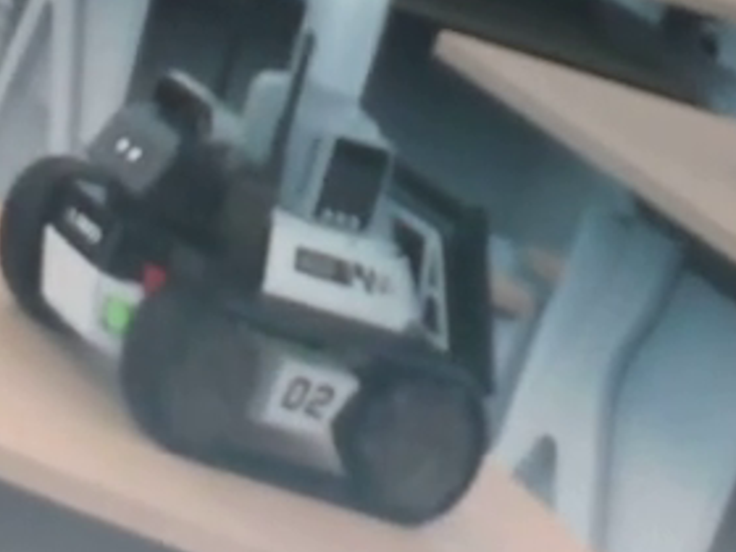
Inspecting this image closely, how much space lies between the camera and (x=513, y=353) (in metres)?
0.154

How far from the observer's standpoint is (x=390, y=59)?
15.8 cm

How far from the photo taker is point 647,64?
144 mm

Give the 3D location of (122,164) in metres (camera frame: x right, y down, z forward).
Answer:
(-0.026, -0.012, 0.173)

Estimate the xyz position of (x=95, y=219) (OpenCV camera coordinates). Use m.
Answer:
(-0.029, -0.006, 0.174)

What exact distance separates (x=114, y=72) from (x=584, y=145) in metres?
0.054

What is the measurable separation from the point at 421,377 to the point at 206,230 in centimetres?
2.8

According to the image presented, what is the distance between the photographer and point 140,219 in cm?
17.1

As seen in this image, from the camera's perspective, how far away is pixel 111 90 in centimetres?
17.3

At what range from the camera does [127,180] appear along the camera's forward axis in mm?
172

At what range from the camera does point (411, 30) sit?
0.156 meters

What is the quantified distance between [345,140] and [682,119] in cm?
3.5

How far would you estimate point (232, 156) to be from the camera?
0.544 feet

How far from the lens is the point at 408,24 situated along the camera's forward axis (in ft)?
0.513

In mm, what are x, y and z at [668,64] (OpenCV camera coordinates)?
(27, -19, 143)
